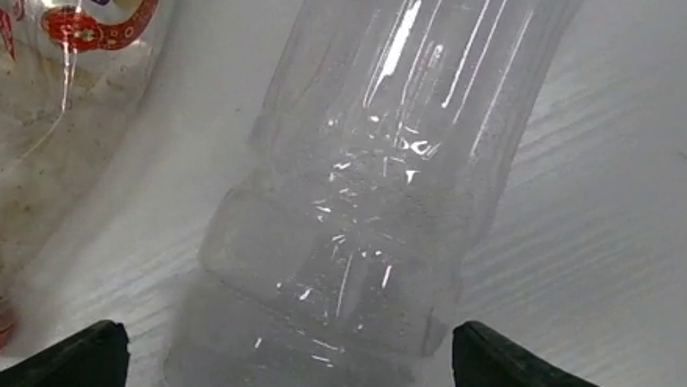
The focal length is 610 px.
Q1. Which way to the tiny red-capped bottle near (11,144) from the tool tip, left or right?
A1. Left.

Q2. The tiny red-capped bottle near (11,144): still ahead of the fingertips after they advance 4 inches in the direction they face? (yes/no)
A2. No.

